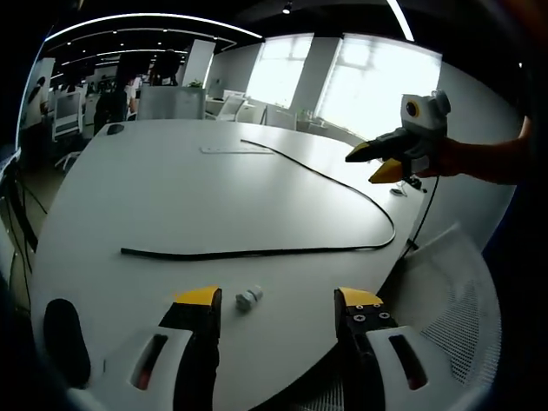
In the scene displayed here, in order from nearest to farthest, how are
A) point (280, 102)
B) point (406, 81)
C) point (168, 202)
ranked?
point (168, 202) < point (406, 81) < point (280, 102)

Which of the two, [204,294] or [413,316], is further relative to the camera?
[413,316]

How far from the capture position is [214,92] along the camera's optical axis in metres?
5.633

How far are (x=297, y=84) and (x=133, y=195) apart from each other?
3788 millimetres

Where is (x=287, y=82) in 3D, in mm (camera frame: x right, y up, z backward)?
(292, 2698, -3396)

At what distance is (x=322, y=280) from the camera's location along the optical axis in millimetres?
257

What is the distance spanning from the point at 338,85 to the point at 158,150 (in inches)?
121.82

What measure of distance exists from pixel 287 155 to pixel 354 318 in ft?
2.445

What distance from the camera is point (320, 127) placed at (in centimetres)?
265.2

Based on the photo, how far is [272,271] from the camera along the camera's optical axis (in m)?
0.249

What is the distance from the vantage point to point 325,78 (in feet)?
8.559

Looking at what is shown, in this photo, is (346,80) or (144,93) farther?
(346,80)

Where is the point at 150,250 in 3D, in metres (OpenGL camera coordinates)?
(-0.172, -0.062, -0.209)

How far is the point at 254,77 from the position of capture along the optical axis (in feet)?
13.887

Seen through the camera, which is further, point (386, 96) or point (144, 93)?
point (386, 96)

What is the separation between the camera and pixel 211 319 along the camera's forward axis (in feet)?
0.238

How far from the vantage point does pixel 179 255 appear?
8.73 inches

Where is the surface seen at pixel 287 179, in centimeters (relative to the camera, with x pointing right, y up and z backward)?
(3.8, 7.7, -53.8)

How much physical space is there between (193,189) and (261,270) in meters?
0.229

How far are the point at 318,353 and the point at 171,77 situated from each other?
134.35 inches

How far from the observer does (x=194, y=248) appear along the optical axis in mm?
240

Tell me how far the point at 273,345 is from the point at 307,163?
68.8cm

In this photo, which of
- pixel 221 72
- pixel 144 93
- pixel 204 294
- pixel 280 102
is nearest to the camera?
pixel 204 294
